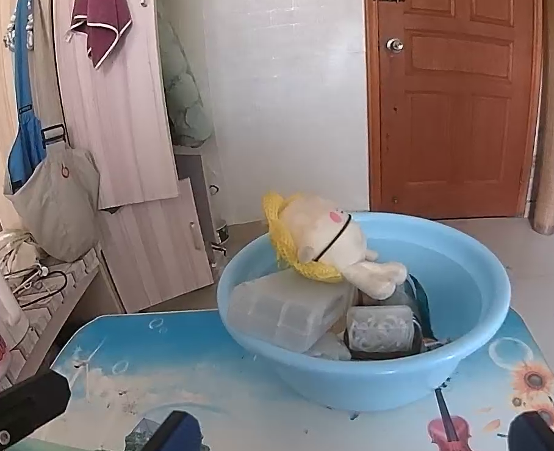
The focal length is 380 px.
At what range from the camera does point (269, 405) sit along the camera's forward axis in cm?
30.3

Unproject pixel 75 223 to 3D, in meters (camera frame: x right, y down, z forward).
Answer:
(-0.574, -0.034, 0.959)

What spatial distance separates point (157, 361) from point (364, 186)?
5.011 feet

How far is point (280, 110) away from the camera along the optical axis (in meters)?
1.631

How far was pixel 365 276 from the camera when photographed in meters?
0.290

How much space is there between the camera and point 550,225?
154.3 cm

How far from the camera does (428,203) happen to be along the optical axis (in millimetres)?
1784

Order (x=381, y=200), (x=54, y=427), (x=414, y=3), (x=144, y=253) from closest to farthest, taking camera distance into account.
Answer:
(x=54, y=427) → (x=144, y=253) → (x=414, y=3) → (x=381, y=200)

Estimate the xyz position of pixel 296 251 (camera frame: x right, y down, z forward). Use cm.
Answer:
(1.5, 1.9, 28.1)

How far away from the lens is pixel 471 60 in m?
1.465

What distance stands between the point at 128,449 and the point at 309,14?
1.628 metres

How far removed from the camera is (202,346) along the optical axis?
39.4 centimetres

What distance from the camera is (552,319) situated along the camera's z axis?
1.027 meters

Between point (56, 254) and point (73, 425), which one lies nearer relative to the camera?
point (73, 425)

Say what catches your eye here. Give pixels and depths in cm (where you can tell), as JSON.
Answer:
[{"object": "small clear container", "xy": [381, 332]}, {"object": "light blue basin", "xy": [475, 283], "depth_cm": 30.7}, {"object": "picture-printed table", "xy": [298, 442], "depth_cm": 26.1}, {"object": "wooden door", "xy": [457, 57], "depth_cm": 146.8}, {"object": "yellow knitted hat", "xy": [279, 237], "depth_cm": 28.7}, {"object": "clear plastic compartment box", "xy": [286, 314]}]

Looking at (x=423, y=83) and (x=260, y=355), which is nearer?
(x=260, y=355)

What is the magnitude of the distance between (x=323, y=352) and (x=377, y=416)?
88mm

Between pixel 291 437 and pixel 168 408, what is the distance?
0.416 ft
